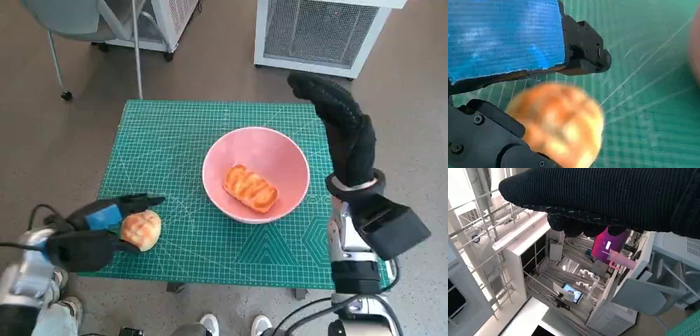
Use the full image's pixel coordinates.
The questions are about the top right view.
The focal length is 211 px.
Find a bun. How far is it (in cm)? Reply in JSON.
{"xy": [560, 125], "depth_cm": 12.5}
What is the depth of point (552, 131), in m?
0.12
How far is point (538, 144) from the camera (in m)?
0.12
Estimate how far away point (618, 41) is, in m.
0.25
